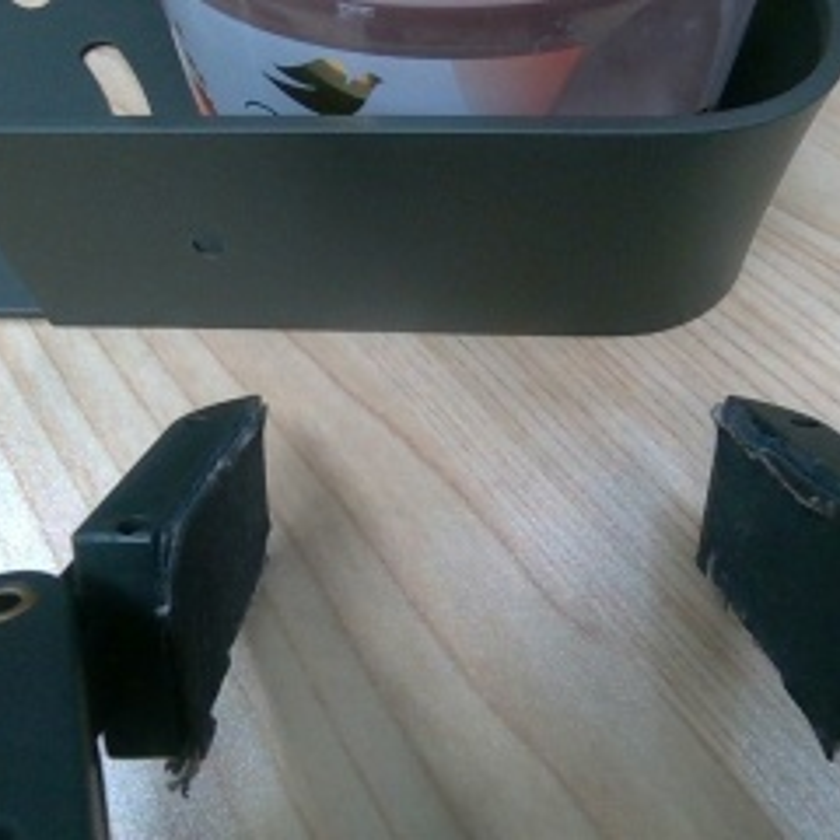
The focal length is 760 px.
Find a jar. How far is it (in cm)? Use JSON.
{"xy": [281, 57], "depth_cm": 9.3}
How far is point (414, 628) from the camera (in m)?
0.102
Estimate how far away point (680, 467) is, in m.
0.113
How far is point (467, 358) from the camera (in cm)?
12.4
